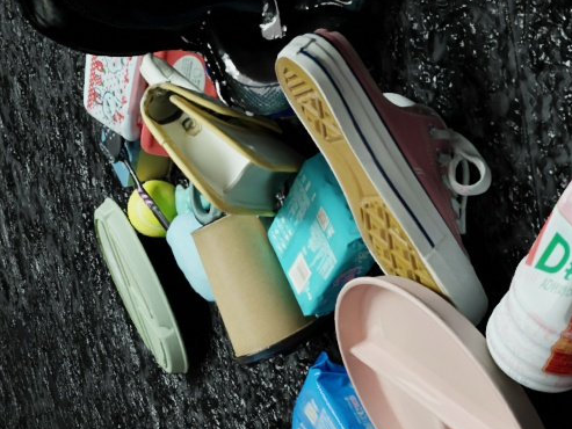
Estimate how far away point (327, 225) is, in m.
0.862
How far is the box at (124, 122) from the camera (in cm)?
119.8
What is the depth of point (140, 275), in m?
1.263
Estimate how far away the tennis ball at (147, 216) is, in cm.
120.8
